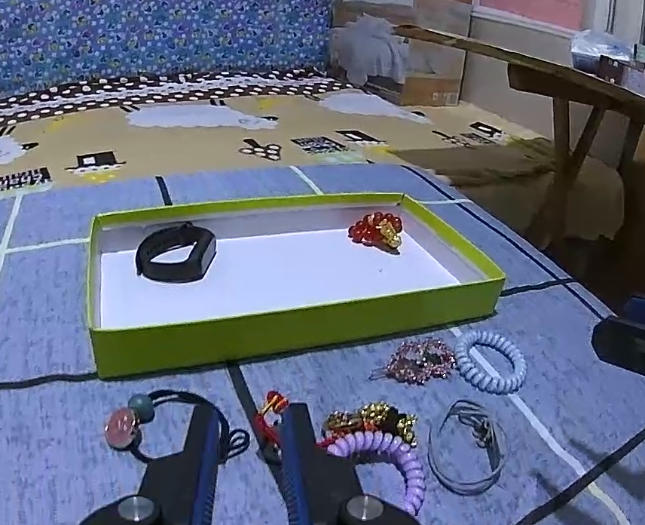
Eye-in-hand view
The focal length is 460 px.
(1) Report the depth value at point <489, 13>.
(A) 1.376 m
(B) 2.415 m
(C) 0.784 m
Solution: A
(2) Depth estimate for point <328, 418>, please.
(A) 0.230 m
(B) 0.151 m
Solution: A
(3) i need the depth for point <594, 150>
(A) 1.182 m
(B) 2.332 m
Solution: A
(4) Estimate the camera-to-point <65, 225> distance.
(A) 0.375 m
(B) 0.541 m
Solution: A
